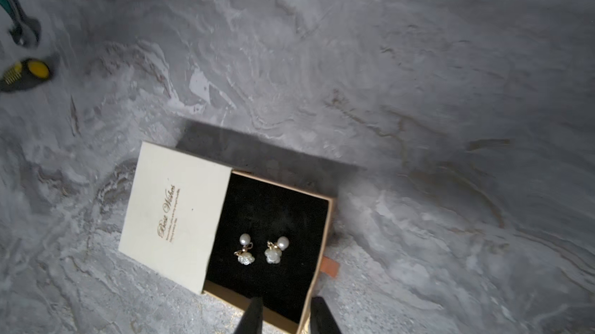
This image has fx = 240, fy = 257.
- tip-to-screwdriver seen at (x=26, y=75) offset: 31.7 centimeters to the left, 6.2 centimeters up and 24.0 centimeters forward
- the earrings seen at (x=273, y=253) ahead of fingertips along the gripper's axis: 6.5 centimeters
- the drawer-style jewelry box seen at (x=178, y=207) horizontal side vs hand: left
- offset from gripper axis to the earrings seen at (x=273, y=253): 1.2 centimeters to the left and 3.2 centimeters down
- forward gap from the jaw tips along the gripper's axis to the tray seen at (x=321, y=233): 6.8 centimeters
